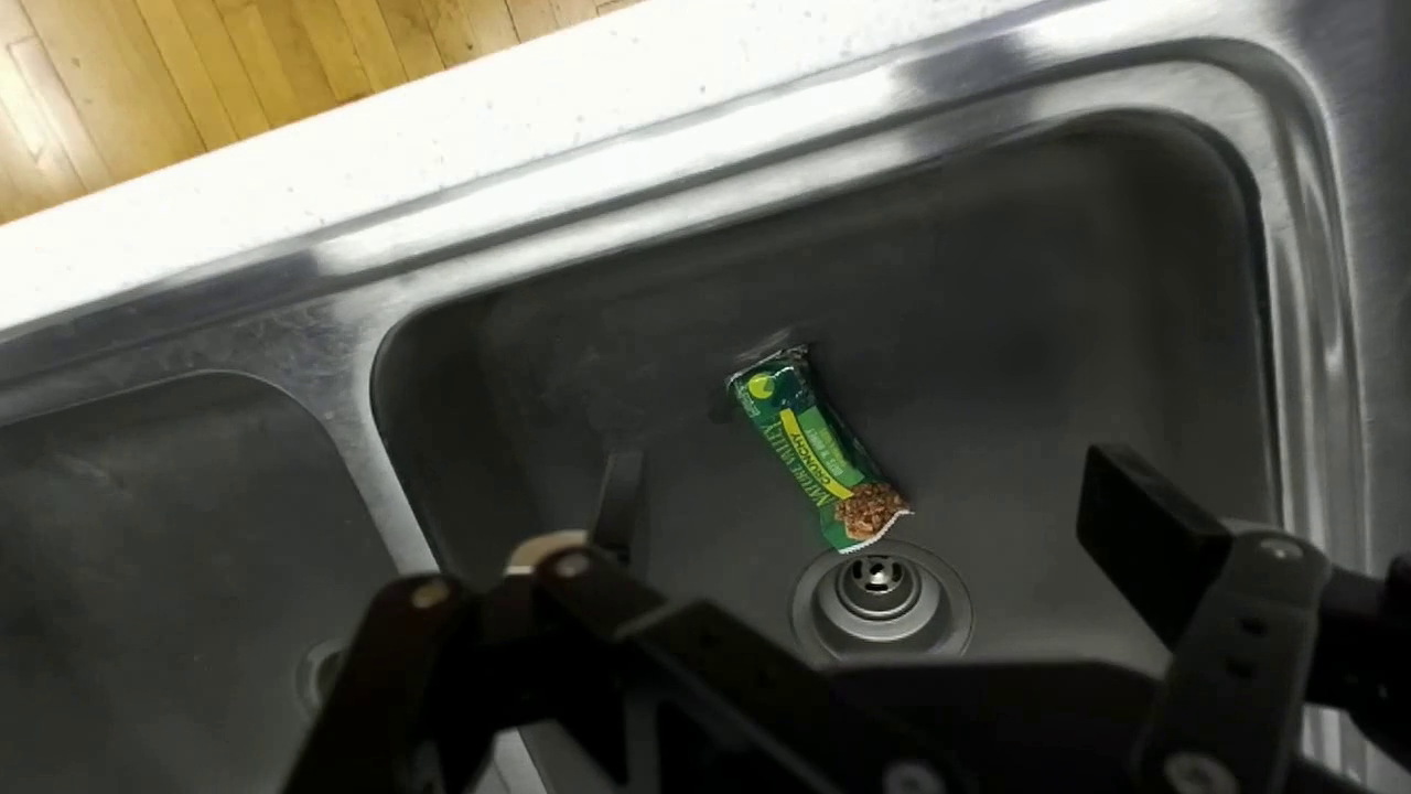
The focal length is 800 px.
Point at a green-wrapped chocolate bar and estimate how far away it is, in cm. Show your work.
Pixel: (860, 503)
Edges: (788, 468), (846, 430)
Apparent size = sqrt((846 - 788)**2 + (468 - 430)**2) = 69 px
Real size ~ 3.8 cm
Distance from the camera = focal length * real size / apparent size = 800 * 3.8 / 69 = 44.1 cm
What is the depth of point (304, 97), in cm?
125.0
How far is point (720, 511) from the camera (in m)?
0.495
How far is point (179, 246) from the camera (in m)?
0.333
